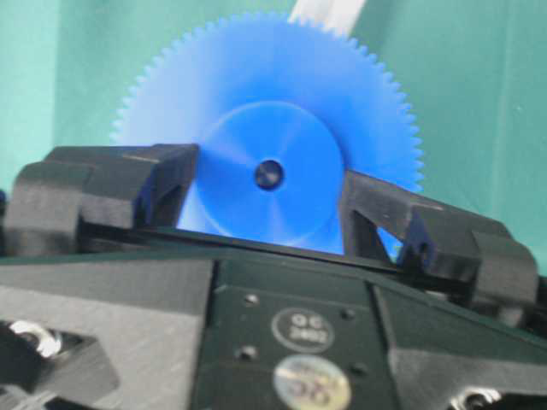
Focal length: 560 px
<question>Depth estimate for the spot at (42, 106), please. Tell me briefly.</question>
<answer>27.0 cm, roughly.</answer>
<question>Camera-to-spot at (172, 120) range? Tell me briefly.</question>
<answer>It's about 17.5 cm away.</answer>
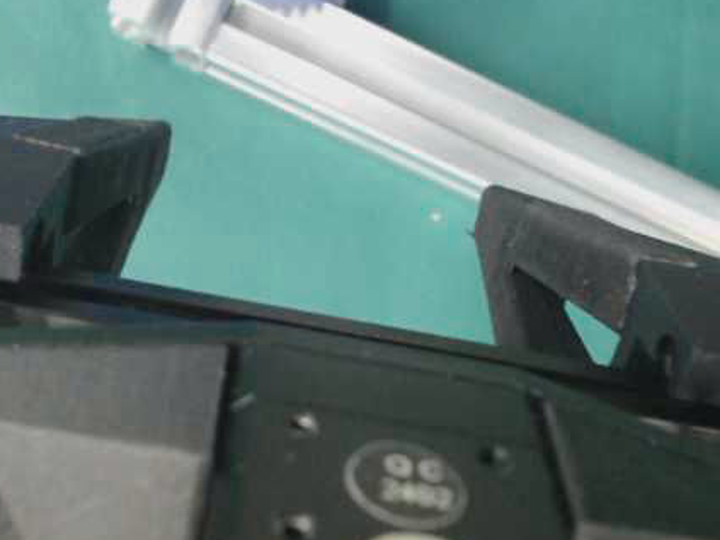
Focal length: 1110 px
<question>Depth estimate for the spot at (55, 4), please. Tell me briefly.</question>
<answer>30.9 cm, roughly.</answer>
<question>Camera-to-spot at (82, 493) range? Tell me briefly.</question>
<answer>It's about 8.7 cm away.</answer>
